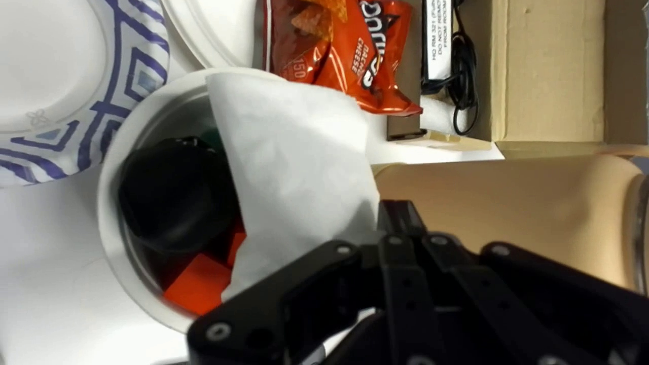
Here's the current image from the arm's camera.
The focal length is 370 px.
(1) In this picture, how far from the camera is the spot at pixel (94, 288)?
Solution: Roughly 21.4 centimeters
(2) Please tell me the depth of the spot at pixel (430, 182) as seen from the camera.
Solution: Roughly 24.8 centimeters
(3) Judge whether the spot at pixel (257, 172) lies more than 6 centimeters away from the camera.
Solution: Yes
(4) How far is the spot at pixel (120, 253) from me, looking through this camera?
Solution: Roughly 16.7 centimeters
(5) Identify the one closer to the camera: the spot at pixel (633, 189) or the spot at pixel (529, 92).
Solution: The spot at pixel (633, 189)
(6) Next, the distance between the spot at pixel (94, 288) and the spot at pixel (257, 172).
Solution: Roughly 13.8 centimeters
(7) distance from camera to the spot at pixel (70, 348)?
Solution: Roughly 20.8 centimeters
